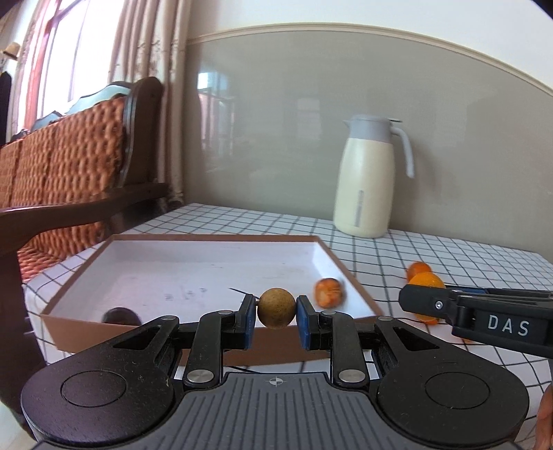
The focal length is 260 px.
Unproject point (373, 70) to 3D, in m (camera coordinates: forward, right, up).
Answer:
(0.545, 0.258, 0.450)

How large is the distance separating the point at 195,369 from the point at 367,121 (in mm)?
556

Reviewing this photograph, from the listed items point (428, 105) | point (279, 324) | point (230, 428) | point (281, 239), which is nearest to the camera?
point (230, 428)

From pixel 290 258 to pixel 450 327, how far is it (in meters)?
0.258

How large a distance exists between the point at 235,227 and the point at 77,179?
56.5 centimetres

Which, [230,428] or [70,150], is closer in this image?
[230,428]

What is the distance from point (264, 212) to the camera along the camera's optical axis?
696mm

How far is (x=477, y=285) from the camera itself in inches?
13.89

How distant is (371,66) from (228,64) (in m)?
0.410

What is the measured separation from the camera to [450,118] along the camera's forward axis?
1.712 feet

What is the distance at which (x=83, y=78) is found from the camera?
0.893 m

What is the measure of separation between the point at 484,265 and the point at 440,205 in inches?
8.93

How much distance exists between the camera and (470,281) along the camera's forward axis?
14.49 inches

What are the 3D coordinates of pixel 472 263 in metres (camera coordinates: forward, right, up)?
(0.440, 0.424, -0.052)

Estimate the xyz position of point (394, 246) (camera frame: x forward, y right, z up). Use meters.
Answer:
(0.517, 0.254, -0.015)

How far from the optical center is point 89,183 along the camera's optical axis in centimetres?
60.9

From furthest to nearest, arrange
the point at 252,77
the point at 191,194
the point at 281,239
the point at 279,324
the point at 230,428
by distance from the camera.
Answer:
1. the point at 191,194
2. the point at 252,77
3. the point at 281,239
4. the point at 279,324
5. the point at 230,428

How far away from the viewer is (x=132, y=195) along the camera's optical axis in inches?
22.90

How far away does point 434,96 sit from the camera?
0.517m

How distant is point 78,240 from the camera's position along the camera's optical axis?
0.632 meters

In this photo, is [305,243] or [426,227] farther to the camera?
[426,227]

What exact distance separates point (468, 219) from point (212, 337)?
76.4cm

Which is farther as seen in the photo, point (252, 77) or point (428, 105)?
point (252, 77)
